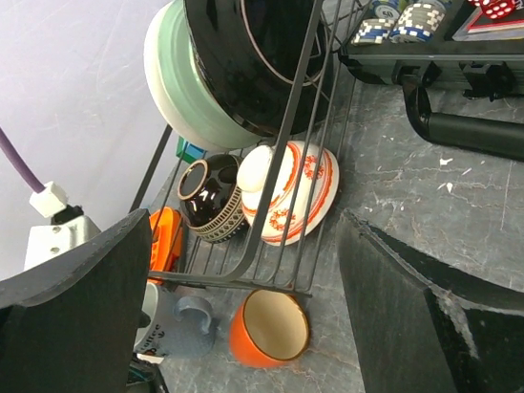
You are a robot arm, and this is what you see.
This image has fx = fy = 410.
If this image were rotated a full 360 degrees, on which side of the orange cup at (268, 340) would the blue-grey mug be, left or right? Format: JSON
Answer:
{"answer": "left"}
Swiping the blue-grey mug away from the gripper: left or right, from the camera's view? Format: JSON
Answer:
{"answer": "left"}
